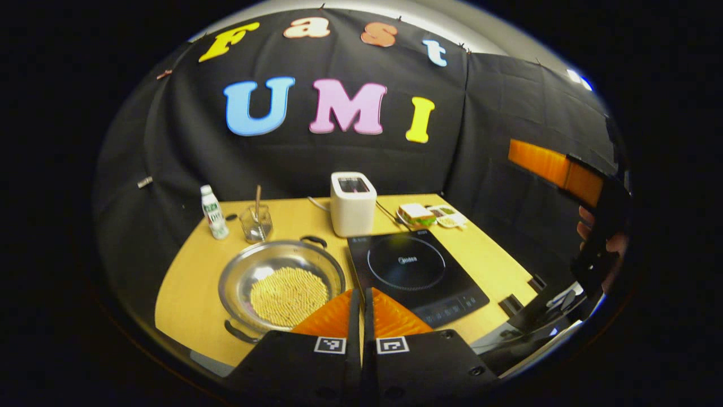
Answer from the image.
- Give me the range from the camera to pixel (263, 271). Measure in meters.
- 0.38 meters from the camera.
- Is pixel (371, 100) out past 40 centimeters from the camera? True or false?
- True.
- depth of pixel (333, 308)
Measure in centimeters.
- It's about 10 centimeters away.
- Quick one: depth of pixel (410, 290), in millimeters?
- Maybe 317 millimeters.
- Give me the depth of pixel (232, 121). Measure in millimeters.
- I'd estimate 598 millimeters.
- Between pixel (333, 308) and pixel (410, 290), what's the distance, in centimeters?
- Somewhere around 27 centimeters.
